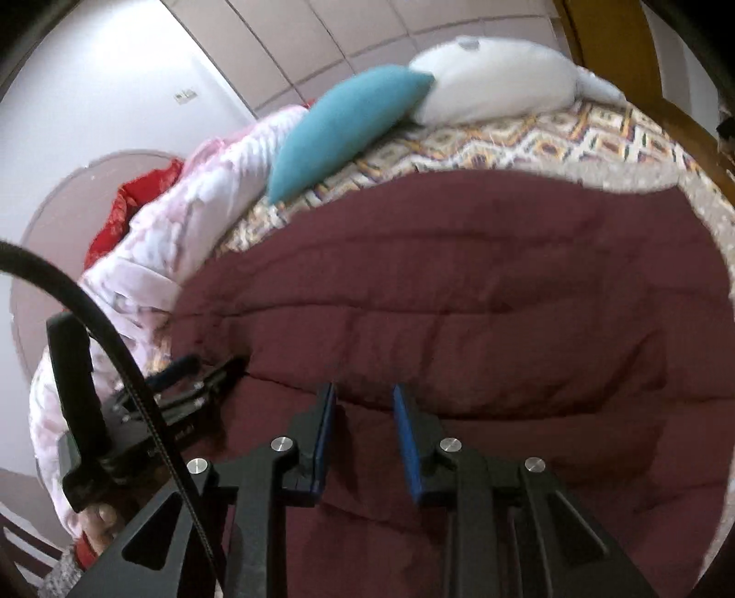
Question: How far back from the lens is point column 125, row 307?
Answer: roughly 0.474 meters

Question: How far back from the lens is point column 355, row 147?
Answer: roughly 0.506 meters

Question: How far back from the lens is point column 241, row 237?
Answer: roughly 0.627 meters

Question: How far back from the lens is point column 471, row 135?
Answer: roughly 0.414 meters

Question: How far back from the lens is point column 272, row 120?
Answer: roughly 0.773 meters

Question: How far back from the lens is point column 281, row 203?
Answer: roughly 0.566 meters

